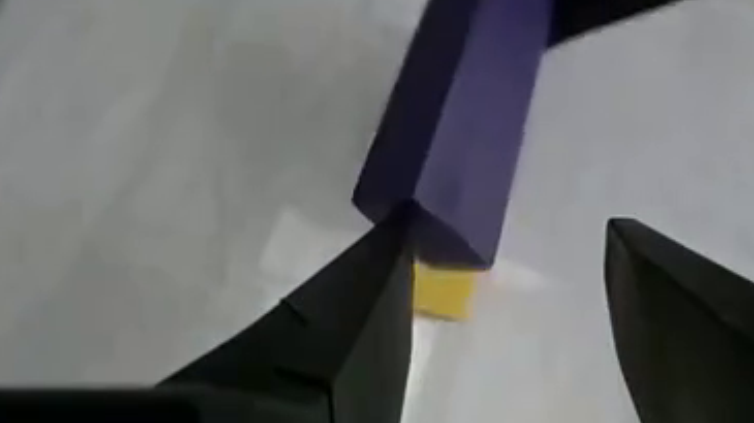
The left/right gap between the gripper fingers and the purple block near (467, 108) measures 0.5 cm left.
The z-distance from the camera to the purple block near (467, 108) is 12.1 cm.
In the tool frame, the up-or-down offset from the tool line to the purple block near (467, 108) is 1.9 cm up.
